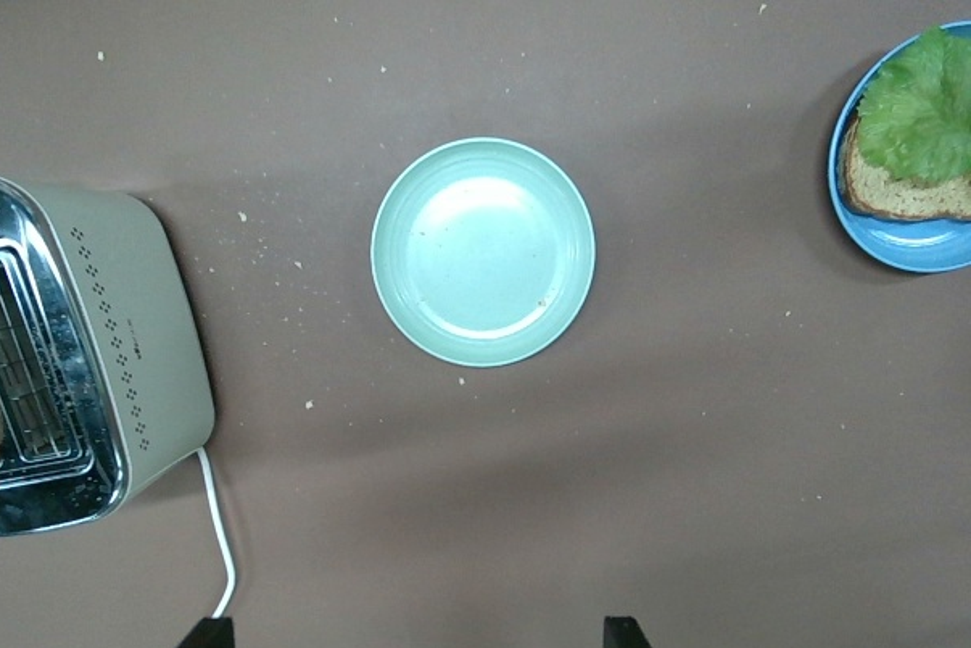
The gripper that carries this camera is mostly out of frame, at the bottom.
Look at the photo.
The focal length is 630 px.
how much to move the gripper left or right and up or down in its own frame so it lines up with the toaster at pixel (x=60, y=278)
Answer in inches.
The sideways and vertical offset from the gripper's axis to the toaster at pixel (x=60, y=278) is 10.1 in left and 4.6 in up.
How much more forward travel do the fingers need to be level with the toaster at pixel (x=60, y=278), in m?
To be level with the toaster at pixel (x=60, y=278), the gripper must still advance 0.258 m.
